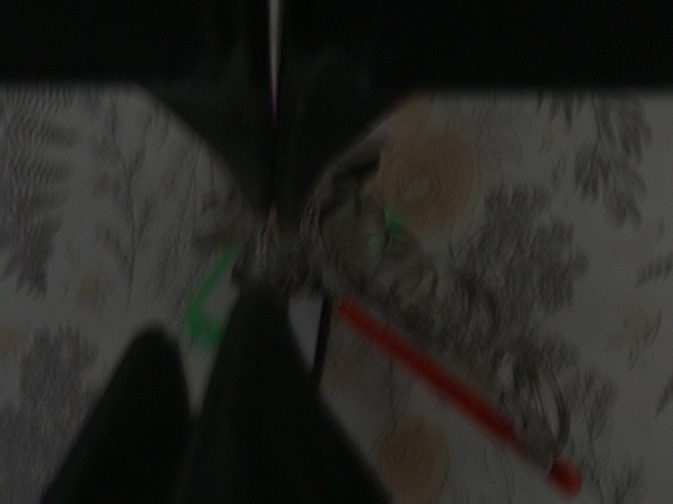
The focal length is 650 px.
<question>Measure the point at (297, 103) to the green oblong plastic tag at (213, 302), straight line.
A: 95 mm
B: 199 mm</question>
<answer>B: 199 mm</answer>
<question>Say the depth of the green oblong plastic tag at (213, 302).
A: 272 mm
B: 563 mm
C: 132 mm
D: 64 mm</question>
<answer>A: 272 mm</answer>
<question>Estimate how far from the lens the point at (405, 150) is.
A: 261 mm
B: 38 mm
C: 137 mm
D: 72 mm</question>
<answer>A: 261 mm</answer>
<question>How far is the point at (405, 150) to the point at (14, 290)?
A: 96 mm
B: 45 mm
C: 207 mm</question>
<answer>C: 207 mm</answer>
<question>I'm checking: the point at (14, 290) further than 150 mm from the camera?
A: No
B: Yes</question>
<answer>B: Yes</answer>
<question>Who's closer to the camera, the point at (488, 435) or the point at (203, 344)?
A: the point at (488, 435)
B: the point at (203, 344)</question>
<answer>A: the point at (488, 435)</answer>
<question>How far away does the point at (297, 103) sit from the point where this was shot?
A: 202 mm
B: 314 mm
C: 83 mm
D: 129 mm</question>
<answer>C: 83 mm</answer>
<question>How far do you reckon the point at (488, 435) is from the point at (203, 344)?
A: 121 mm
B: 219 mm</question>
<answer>A: 121 mm</answer>
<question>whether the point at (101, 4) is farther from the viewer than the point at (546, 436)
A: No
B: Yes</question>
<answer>A: No</answer>
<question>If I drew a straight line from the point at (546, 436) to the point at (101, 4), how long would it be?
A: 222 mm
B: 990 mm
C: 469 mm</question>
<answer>A: 222 mm</answer>
